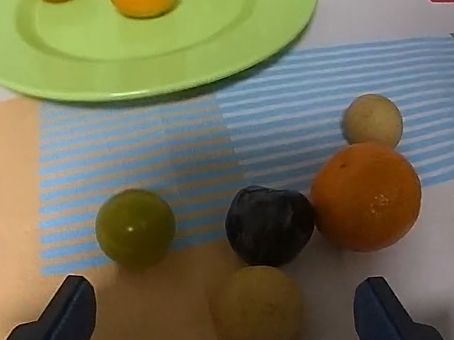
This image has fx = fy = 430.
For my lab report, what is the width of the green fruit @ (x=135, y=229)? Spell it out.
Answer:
three centimetres
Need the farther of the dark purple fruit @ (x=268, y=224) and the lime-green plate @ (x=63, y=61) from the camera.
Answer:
the lime-green plate
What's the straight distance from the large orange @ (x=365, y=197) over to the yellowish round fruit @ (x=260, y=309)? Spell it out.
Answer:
five centimetres
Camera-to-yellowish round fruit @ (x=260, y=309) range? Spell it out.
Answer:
twelve centimetres
